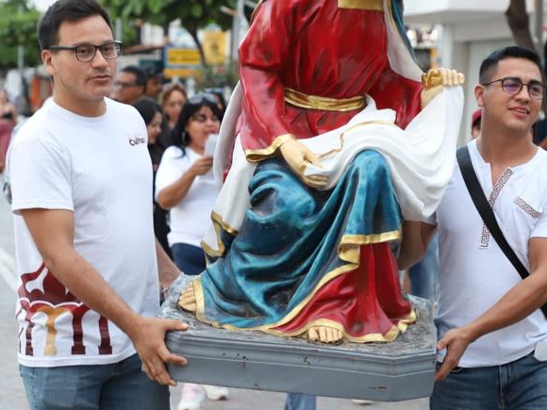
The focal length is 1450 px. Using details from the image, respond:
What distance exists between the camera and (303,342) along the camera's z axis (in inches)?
170

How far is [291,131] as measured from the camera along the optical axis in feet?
15.7

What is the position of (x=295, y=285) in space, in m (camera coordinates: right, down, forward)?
(0.07, 0.26, 4.66)

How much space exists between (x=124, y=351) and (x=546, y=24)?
21549 mm

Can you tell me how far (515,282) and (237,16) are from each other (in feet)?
60.1

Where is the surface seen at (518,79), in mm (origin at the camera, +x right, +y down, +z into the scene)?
(808, -414, 4771)

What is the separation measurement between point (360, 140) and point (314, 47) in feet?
1.55

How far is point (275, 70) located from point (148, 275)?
83 centimetres

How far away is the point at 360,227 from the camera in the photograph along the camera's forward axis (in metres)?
4.46

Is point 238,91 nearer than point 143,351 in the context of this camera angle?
No

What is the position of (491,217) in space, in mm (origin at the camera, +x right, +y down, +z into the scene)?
(717, 40, 4750)

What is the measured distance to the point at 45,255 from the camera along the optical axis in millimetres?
4292

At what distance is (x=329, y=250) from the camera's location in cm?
458

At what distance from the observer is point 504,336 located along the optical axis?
15.7ft

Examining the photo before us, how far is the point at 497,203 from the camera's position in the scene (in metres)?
4.79

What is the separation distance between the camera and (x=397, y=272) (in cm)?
470

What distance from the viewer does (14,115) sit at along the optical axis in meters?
25.5

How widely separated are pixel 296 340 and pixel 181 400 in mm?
4298

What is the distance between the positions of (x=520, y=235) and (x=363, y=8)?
913 mm
